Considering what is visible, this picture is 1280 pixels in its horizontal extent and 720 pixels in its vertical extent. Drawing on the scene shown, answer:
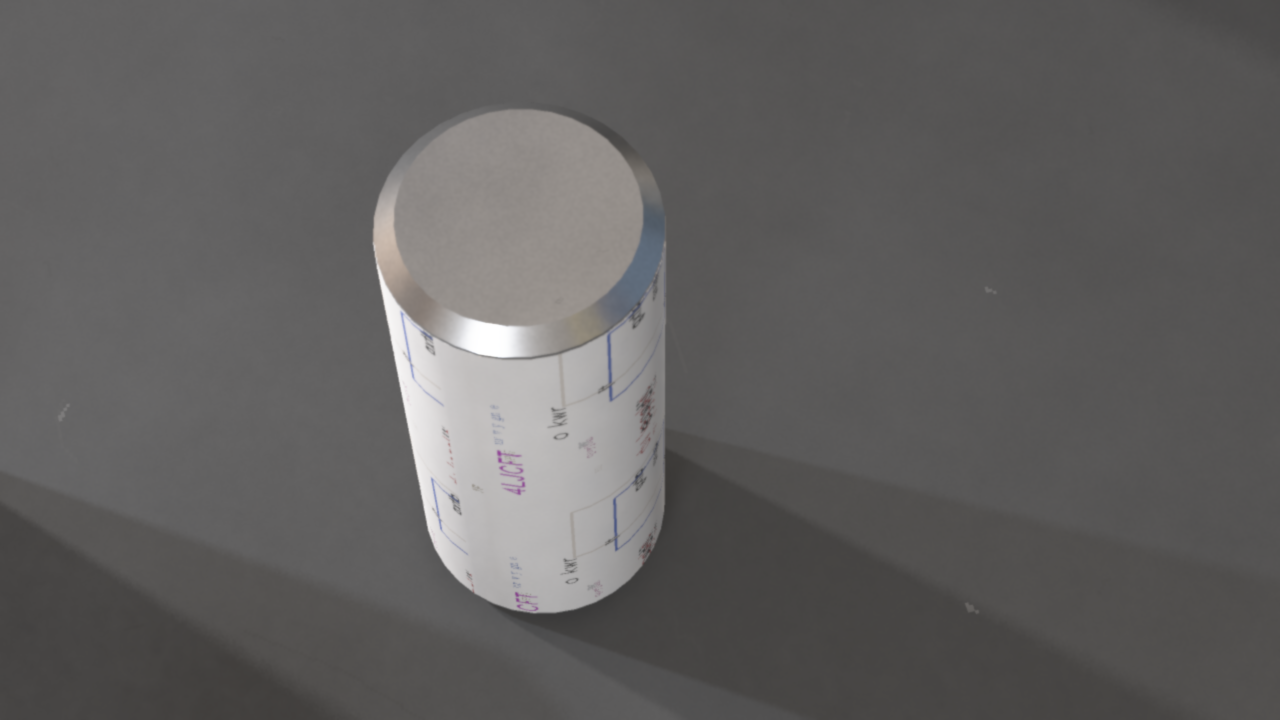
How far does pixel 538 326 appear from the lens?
479mm

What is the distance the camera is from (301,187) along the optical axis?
0.646 m

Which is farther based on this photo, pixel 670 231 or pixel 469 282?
pixel 670 231

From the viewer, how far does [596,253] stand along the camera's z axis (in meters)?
0.485

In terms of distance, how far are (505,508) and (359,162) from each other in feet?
0.451

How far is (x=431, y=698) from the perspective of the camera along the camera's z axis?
0.589 m

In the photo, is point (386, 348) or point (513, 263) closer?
point (513, 263)

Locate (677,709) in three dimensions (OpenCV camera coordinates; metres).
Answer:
(0.008, 0.076, 0.588)

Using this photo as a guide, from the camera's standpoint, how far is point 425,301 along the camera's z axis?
482 millimetres

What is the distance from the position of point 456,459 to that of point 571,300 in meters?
0.062

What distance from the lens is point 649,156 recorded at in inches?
25.57

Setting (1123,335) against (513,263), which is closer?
(513,263)

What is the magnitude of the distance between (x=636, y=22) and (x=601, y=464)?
170 millimetres

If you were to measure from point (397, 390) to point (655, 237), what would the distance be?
0.148 m

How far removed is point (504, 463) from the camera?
0.522m

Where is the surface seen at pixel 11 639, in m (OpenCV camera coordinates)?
(-0.138, 0.061, 0.596)

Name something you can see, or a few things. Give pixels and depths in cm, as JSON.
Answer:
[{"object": "can", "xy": [530, 349], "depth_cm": 48.0}]

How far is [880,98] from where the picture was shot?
2.153 feet
